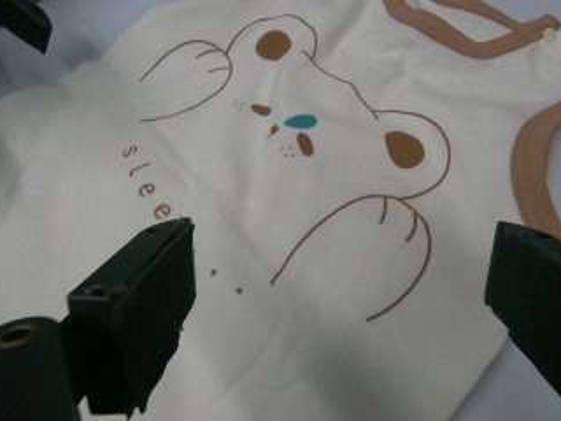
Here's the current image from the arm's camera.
- sensor-to-bodysuit near column 309, row 176 distance: 7.3 inches
- the point at column 158, row 48 distance from viewpoint: 10.1 inches
- the point at column 211, row 378 depth (from camera): 5.5 inches
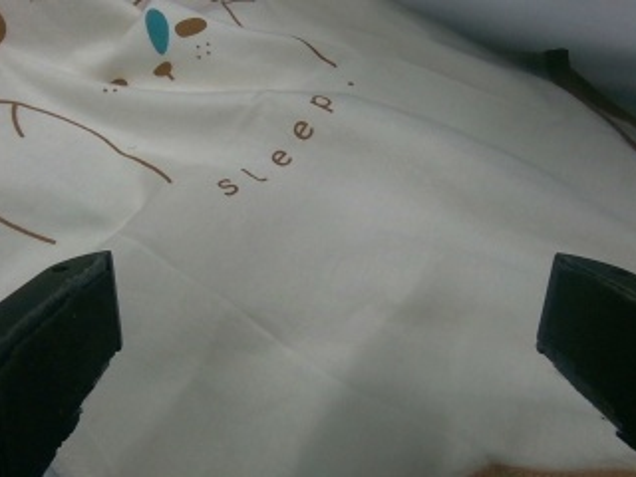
- sensor-to-point at column 324, row 336 distance: 5.5 inches
- the point at column 384, row 140 distance from viewpoint: 7.6 inches
- the point at column 487, row 374 depth (from camera): 5.6 inches
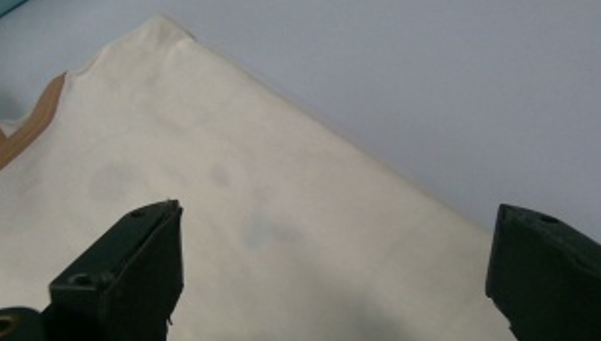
- sensor-to-point at column 108, row 336 distance: 2.4 inches
- the plain cream cloth near column 290, row 253 distance from viewpoint: 6.6 inches
- the point at column 259, row 159 depth (from camera): 7.7 inches
